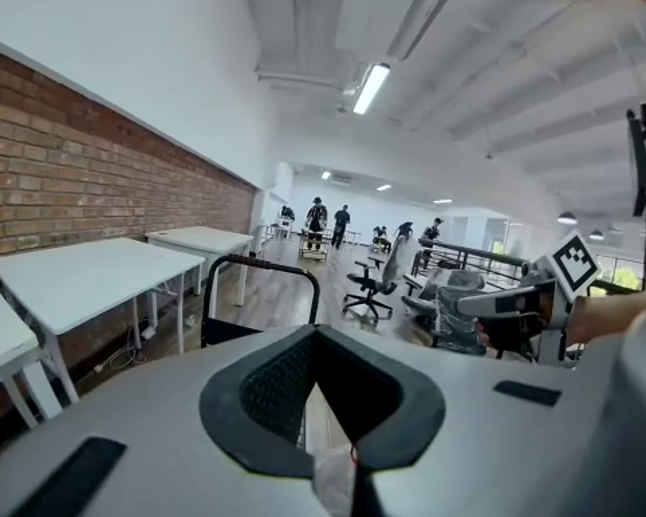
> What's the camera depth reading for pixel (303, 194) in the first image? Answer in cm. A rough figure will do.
roughly 503cm
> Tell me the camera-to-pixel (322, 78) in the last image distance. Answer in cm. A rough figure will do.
roughly 191cm
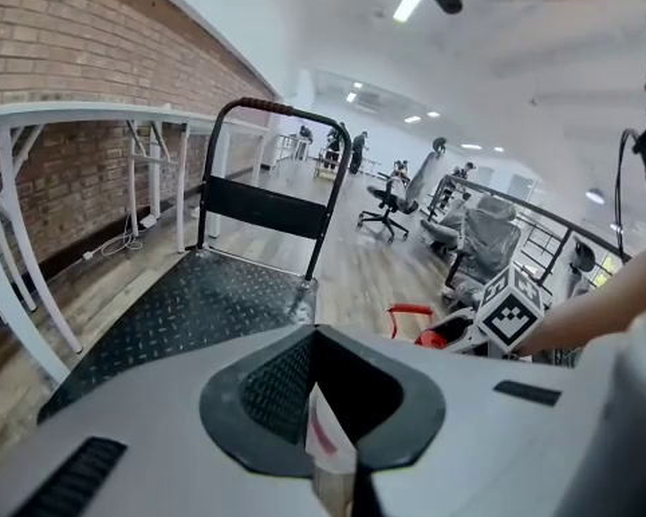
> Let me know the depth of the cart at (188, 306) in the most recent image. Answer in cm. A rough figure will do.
roughly 58cm
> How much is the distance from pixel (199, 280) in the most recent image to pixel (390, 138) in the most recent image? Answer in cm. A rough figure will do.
roughly 495cm
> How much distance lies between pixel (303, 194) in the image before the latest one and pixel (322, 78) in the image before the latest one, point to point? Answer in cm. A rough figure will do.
roughly 321cm
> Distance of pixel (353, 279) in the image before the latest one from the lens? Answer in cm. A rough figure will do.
roughly 238cm
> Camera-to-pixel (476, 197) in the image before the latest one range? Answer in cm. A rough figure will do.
roughly 397cm
